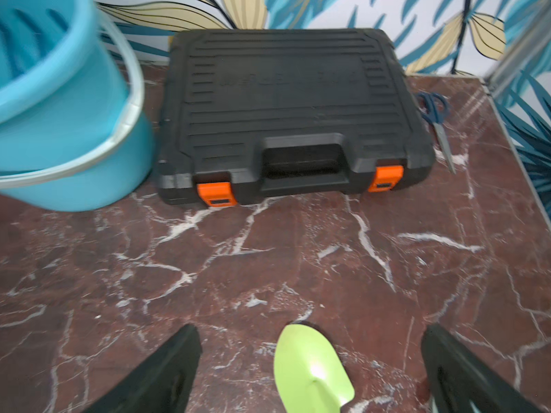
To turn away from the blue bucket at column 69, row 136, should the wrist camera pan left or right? right
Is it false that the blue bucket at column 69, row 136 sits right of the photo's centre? yes
